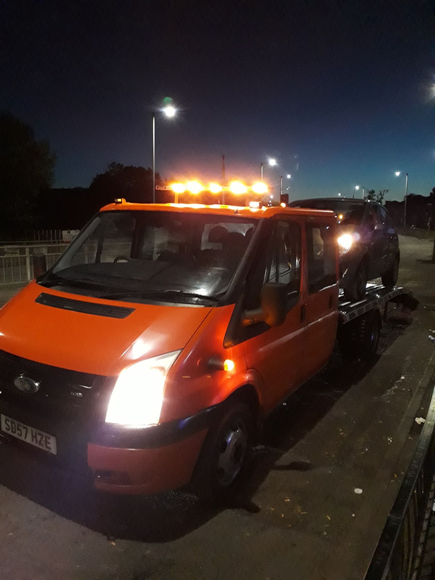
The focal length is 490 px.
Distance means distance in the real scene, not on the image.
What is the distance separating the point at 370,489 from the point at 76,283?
2.81 m

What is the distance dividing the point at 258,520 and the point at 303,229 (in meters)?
2.49

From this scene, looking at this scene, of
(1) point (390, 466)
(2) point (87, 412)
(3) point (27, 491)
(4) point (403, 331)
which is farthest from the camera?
(4) point (403, 331)

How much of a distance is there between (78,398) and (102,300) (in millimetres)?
817

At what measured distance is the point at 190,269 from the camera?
151 inches

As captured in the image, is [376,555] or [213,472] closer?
[376,555]

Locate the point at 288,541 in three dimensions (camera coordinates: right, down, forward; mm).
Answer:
(461, 1625, 3180)

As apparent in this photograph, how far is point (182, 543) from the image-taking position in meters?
3.12

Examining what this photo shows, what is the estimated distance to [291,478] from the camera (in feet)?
13.0

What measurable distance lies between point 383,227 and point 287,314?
5.48 metres

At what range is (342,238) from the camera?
24.5ft

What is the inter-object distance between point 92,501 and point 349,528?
1.81m

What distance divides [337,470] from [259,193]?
10.4 ft

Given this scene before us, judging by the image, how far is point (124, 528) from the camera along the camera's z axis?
3.24 metres

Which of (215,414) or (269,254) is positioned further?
(269,254)

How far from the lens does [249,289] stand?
11.8 ft

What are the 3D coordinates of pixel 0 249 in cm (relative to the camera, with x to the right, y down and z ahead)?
(-826, -153, 1878)

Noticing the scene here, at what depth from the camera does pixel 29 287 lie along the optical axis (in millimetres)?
3920

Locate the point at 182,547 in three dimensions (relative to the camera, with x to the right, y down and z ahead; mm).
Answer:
(-217, 1613, 3086)

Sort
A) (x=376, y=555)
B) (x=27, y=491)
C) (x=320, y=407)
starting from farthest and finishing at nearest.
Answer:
1. (x=320, y=407)
2. (x=27, y=491)
3. (x=376, y=555)

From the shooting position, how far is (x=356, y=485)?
12.8 ft

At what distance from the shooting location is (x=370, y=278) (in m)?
8.40

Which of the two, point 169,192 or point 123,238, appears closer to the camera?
point 123,238
